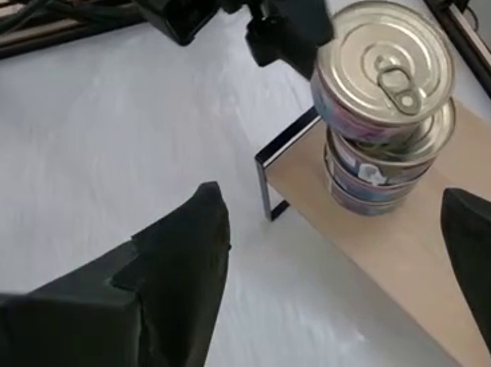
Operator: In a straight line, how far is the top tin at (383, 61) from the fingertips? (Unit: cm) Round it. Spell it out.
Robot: fifteen centimetres
